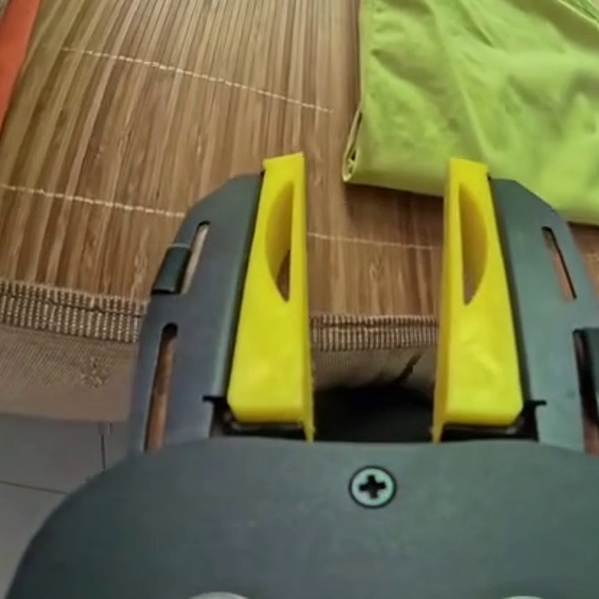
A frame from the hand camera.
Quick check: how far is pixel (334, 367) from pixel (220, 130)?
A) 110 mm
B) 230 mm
A) 110 mm
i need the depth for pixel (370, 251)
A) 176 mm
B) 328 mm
A) 176 mm
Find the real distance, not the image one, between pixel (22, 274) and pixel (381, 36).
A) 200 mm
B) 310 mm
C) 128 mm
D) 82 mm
A) 200 mm
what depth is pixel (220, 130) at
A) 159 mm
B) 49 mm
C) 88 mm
A) 159 mm
